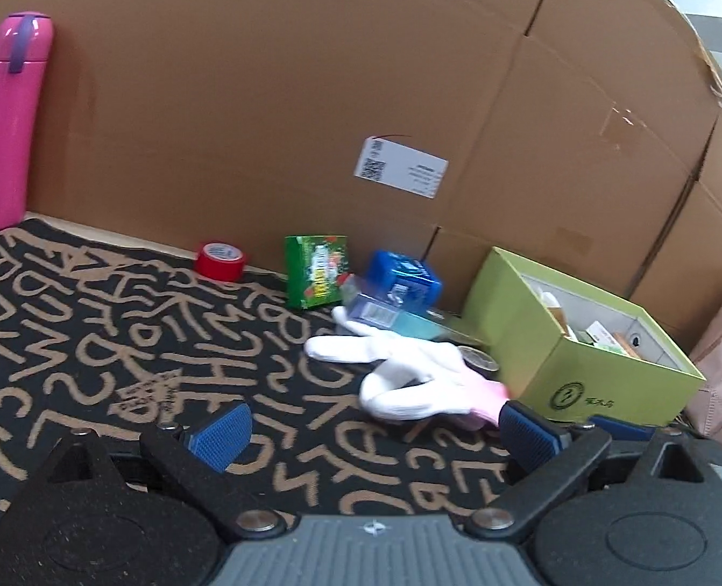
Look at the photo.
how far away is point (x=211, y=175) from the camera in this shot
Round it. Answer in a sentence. Along the camera's viewing axis, point (x=211, y=175) is 33 centimeters out.
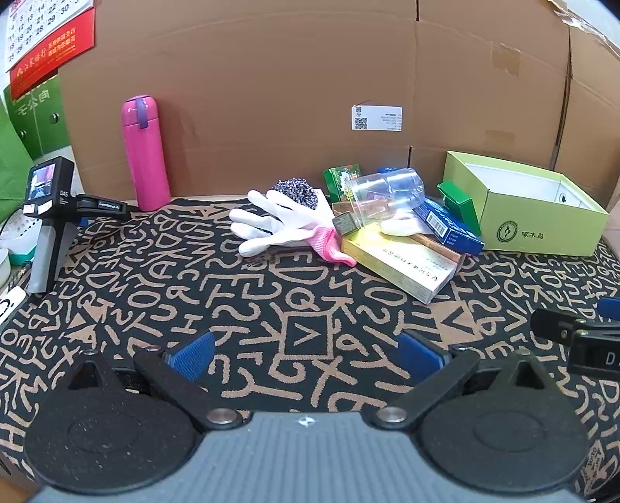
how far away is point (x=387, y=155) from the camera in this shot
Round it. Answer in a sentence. Along the camera's viewing axis, point (x=387, y=155) is 43 centimeters out.
